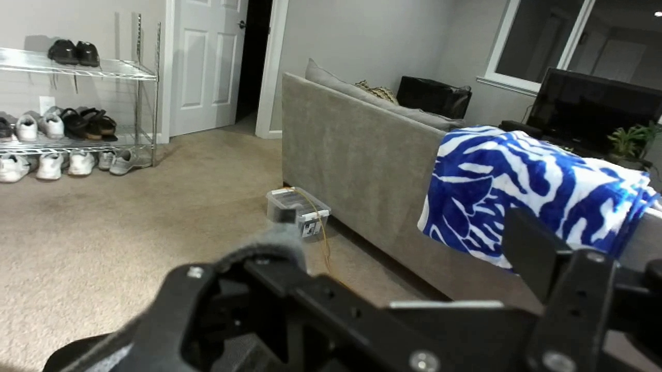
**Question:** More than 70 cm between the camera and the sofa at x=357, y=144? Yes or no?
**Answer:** Yes.

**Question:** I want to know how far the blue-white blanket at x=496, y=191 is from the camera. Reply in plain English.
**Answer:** Roughly 120 cm from the viewpoint.

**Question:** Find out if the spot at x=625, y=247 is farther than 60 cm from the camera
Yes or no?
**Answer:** Yes.

